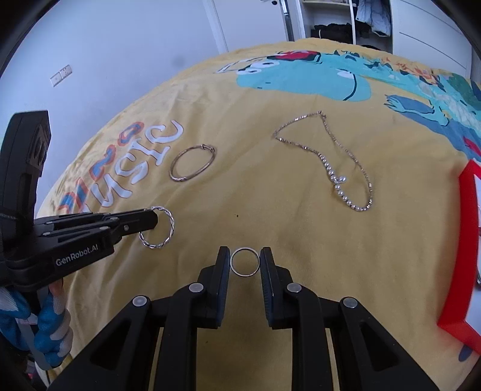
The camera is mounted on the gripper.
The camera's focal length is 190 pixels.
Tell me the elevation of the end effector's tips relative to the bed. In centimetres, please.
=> ~1.5 cm
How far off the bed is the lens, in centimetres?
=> ~14.0 cm
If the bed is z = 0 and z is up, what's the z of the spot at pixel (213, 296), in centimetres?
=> ~6.1 cm
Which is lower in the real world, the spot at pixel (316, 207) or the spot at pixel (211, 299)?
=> the spot at pixel (316, 207)
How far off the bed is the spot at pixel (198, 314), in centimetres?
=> ~6.6 cm
